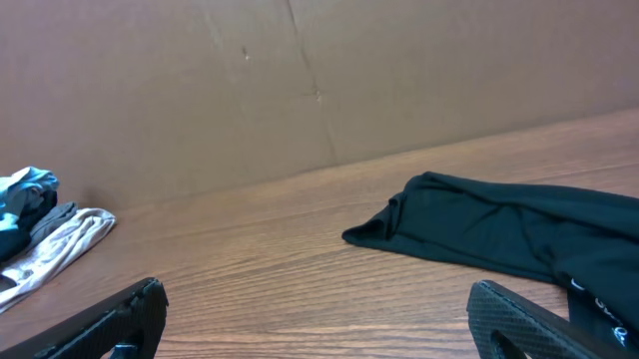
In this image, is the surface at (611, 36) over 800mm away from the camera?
no
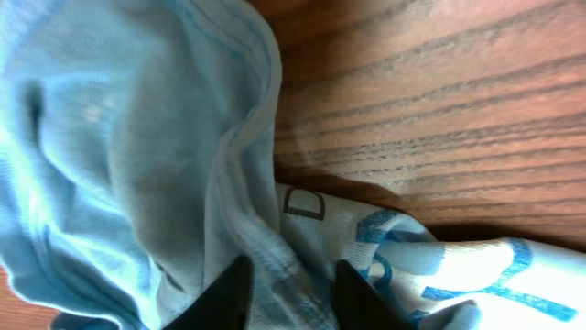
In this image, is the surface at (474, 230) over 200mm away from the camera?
no
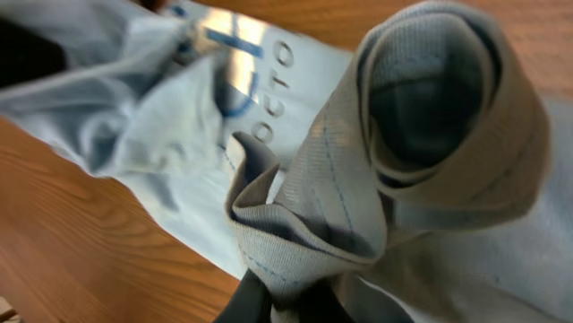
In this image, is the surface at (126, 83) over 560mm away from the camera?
no
